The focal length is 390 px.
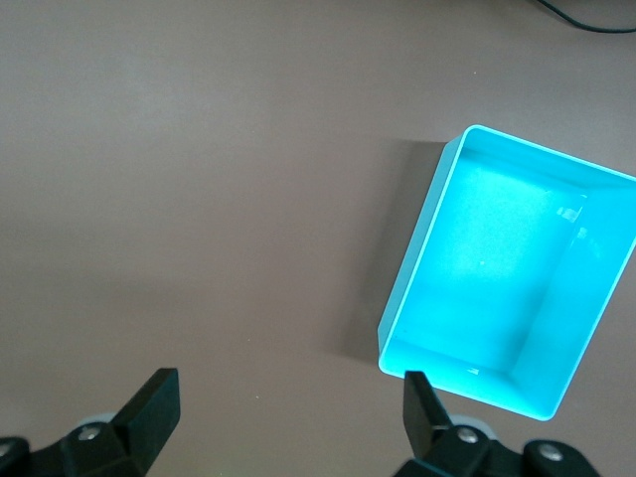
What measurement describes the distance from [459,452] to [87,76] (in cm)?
62.9

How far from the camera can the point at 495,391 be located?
0.520 meters

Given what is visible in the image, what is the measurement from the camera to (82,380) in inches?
23.99

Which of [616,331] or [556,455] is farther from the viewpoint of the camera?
[616,331]

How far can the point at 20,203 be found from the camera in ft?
1.845

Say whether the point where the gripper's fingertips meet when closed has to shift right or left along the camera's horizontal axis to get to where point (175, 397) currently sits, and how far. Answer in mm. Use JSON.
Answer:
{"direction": "left", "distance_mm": 45}

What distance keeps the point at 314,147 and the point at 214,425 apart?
0.467 m

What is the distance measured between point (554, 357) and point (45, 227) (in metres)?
0.742

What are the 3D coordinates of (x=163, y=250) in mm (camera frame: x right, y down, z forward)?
(-233, 16, 570)

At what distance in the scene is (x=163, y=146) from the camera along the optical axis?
0.544 metres

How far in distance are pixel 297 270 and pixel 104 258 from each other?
0.954ft

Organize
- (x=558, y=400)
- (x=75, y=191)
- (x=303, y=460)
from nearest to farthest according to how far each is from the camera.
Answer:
(x=558, y=400) < (x=75, y=191) < (x=303, y=460)

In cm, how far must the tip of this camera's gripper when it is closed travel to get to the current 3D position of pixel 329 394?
47.7

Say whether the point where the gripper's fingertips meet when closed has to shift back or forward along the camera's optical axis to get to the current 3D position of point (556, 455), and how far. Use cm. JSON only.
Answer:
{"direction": "back", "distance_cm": 7.1}

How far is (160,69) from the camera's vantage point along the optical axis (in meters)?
0.526

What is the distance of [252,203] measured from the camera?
55.5 centimetres

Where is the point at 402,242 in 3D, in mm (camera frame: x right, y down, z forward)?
(120, 4, 560)

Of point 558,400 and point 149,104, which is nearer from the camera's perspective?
point 558,400

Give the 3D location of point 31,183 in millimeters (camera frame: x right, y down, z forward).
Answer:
(-423, -83, 557)

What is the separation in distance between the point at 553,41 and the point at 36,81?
710 mm

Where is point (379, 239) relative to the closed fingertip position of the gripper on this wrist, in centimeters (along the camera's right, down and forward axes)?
(9.6, -6.0, 39.6)

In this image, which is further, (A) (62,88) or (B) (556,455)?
(A) (62,88)

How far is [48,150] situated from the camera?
548mm

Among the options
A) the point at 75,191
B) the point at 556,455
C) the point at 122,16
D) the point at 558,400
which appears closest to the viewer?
the point at 556,455

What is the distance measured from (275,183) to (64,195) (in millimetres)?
313

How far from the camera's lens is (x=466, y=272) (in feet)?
1.841

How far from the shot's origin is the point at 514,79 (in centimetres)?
51.9
